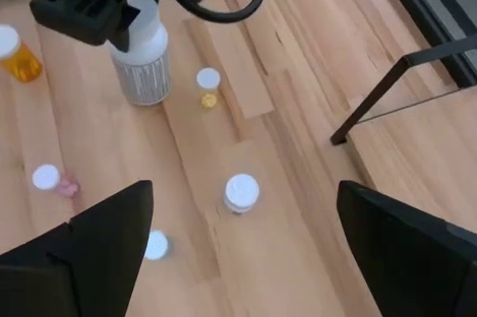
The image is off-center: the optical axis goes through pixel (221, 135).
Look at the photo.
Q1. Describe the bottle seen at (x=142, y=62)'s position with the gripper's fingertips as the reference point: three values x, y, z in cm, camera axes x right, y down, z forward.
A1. (-8.8, -9.7, 23.6)

